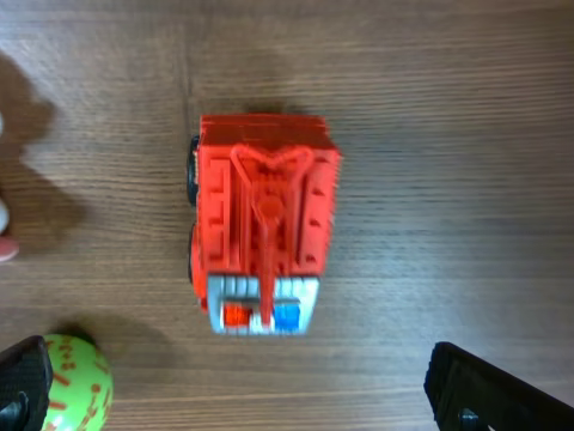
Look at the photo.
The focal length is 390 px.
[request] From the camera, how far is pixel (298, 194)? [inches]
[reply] 5.0 inches
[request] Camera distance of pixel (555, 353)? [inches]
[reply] 10.6 inches
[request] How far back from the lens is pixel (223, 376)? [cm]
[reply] 24.6 centimeters
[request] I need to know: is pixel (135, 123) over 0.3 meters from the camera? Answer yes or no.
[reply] no
